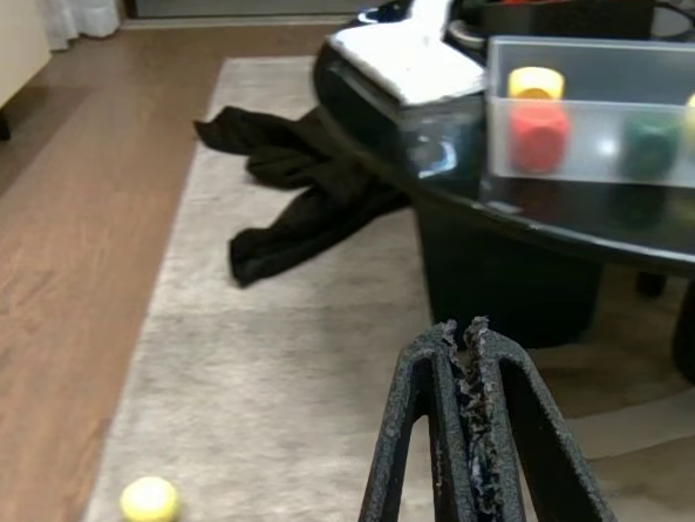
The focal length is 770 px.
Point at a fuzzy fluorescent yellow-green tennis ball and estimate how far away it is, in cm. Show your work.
Location: (148, 497)
Edge pixels: (121, 505), (178, 505)
Size in the image = 178 - 121 = 57 px
Physical size ≈ 6.5 cm
Depth = focal length × physical size / size in the image = 770 × 6.5 / 57 = 87.8 cm
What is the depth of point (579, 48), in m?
0.782
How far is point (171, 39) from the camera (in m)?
2.384
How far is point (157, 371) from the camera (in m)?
1.152
